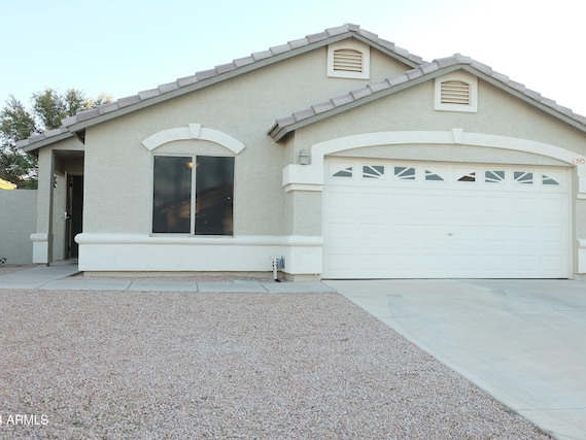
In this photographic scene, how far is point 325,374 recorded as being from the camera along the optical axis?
4.99 meters

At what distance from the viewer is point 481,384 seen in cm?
478

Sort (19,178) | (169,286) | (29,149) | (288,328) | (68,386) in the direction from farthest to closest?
(19,178)
(29,149)
(169,286)
(288,328)
(68,386)

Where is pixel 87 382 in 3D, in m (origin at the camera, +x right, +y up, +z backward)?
(-1.76, -1.39, -4.59)

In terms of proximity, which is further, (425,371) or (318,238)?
(318,238)

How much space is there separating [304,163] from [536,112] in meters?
5.18

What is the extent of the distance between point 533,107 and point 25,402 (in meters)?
10.8

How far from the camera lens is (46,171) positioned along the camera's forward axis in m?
14.3

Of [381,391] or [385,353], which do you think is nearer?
[381,391]

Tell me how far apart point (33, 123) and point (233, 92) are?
2490cm

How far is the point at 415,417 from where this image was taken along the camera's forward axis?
404cm

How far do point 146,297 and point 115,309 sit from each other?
103 cm

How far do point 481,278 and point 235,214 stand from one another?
5442 mm

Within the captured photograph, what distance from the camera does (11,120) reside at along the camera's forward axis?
31.5 meters

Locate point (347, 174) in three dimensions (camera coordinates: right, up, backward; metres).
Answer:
(1.13, 0.94, -10.96)

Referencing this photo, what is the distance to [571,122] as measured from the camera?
1115 centimetres

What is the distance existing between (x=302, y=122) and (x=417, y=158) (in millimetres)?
2564

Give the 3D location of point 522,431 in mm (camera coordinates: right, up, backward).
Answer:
(1670, -1535, -3830)

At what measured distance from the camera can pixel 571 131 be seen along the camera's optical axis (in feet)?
37.5

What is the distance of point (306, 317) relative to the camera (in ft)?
24.2

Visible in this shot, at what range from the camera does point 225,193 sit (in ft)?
37.3

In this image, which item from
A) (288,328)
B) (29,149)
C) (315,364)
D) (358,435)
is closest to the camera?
(358,435)

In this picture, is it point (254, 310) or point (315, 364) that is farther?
point (254, 310)
